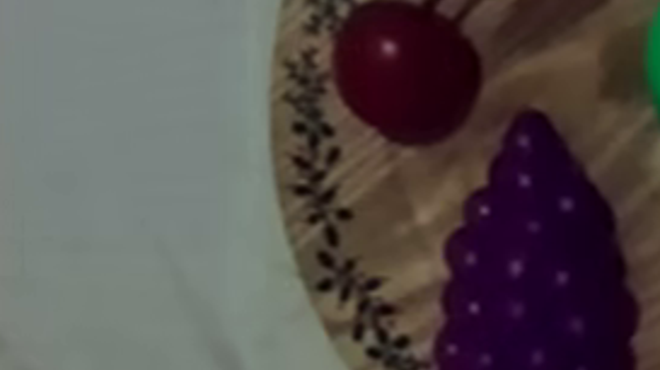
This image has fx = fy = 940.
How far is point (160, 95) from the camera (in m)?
0.44
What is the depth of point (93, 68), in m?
0.46
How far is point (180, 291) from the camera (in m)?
0.44
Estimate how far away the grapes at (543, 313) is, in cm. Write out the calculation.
True size ~ 6.9 cm
Edges: (441, 307), (636, 319)
Size in the image = sqrt((636 - 441)**2 + (319 - 307)**2) = 195 px
Depth = focal length * true size / size in the image = 940 * 6.9 / 195 = 33.3 cm
